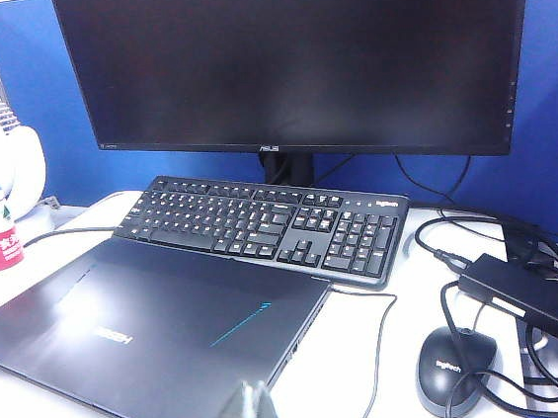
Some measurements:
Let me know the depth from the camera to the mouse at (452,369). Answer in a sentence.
The z-distance from the camera to the mouse at (452,369) is 37.1 centimetres.
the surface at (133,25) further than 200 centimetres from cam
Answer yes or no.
no
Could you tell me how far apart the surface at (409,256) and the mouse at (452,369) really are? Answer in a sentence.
As the crow flies, the surface at (409,256) to the mouse at (452,369) is 23.9 centimetres.
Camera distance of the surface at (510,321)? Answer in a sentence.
The estimated depth of the surface at (510,321) from the camera is 46.5 centimetres.
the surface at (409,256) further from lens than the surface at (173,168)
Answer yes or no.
no
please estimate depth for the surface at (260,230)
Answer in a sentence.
The surface at (260,230) appears at a camera distance of 63.7 centimetres.
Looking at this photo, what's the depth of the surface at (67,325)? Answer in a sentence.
The surface at (67,325) lies at roughly 49.9 centimetres from the camera.
